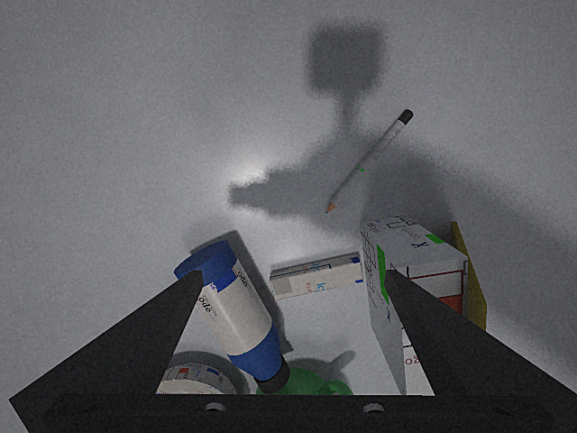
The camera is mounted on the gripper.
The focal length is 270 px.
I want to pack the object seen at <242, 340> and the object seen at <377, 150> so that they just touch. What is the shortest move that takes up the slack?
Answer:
approx. 7.8 cm
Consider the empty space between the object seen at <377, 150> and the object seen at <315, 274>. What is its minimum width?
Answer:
approx. 4.1 cm
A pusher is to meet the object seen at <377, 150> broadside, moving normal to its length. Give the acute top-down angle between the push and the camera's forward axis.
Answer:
approx. 53 deg
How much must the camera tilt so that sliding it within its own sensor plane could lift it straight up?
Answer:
approx. 74 deg
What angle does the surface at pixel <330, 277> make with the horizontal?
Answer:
approx. 0 deg
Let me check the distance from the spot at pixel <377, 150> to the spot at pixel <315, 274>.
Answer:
approx. 10.6 cm
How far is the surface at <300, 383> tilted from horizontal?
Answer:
approx. 87 deg
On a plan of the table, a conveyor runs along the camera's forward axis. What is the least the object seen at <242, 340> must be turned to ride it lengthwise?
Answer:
approx. 26 deg
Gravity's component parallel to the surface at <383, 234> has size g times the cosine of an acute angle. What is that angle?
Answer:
approx. 0 deg
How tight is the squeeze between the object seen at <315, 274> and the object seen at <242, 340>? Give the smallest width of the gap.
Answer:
approx. 1.0 cm
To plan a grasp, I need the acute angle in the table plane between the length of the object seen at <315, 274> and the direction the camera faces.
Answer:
approx. 75 deg
